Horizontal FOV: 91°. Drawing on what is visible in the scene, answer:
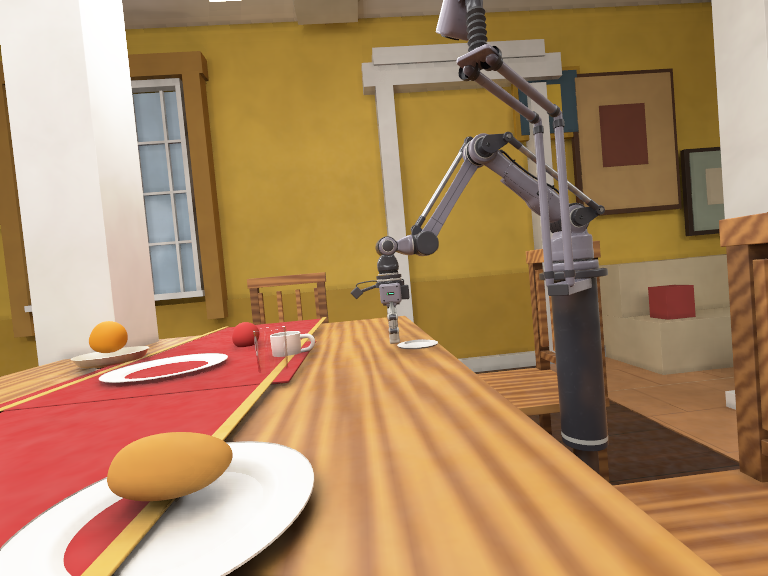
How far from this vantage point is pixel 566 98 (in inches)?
133.74

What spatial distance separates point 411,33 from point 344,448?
385.6 cm

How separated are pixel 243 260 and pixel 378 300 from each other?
1.242 metres

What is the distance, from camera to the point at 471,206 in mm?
3452

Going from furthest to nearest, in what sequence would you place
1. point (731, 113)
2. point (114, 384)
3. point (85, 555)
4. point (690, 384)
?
1. point (690, 384)
2. point (731, 113)
3. point (114, 384)
4. point (85, 555)

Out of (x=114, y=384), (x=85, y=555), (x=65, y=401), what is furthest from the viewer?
(x=114, y=384)

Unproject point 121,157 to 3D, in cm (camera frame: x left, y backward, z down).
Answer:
(97.1, -139.8, -48.3)

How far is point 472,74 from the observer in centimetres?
67.8

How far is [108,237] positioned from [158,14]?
287.9 centimetres

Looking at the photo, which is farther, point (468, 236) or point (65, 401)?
point (468, 236)

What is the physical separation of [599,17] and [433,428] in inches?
176.26

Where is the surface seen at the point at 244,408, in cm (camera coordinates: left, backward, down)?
(20.0, -54.3, 17.3)

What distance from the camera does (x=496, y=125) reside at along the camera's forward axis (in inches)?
135.74

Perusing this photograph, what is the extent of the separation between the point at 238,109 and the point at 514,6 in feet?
8.571

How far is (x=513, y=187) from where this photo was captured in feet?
3.294

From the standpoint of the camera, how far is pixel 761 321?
2.358 ft

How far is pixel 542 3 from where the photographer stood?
3.362 meters

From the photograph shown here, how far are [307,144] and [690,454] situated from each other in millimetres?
3320

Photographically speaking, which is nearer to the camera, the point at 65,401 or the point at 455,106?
the point at 65,401

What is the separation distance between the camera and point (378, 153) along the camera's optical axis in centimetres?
338.4

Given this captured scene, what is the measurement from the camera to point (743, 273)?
28.99 inches

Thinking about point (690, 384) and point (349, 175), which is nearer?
point (690, 384)

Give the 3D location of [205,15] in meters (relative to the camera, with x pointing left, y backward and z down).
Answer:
(1.483, -3.140, -2.264)
